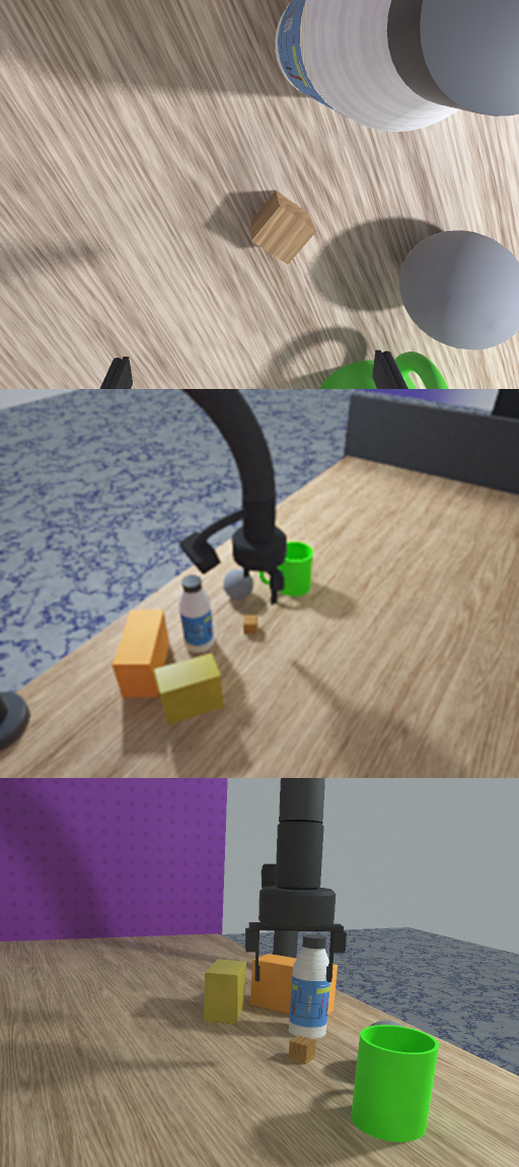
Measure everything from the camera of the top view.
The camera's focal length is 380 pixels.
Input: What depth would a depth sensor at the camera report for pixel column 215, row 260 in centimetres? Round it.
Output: The depth at pixel column 215, row 260 is 21cm.
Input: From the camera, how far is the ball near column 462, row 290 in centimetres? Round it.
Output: From where the picture was taken, the ball near column 462, row 290 is about 16cm away.
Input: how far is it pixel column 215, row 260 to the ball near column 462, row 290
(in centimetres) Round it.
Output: The ball near column 462, row 290 lies at a distance from pixel column 215, row 260 of about 12cm.
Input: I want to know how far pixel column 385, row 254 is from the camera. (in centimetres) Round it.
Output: Seen from the camera, pixel column 385, row 254 lies at a depth of 21cm.
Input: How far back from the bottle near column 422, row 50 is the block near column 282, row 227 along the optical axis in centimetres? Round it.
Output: The depth gap between the bottle near column 422, row 50 and the farther block near column 282, row 227 is 12cm.
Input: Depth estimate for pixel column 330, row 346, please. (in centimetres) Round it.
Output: The distance between the lens and pixel column 330, row 346 is 23cm.
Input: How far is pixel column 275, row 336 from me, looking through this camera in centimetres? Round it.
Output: Seen from the camera, pixel column 275, row 336 lies at a depth of 23cm.
